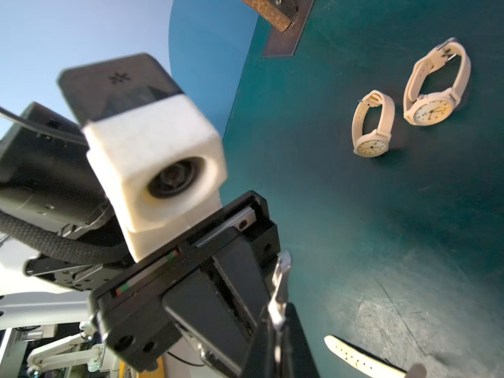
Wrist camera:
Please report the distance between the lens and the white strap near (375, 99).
26.0 cm
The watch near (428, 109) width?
4.9 cm
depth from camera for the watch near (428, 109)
20.3 cm
